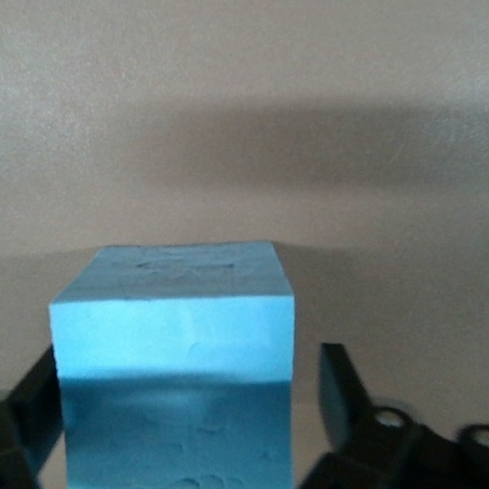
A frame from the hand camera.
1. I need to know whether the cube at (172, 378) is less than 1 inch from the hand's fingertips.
no
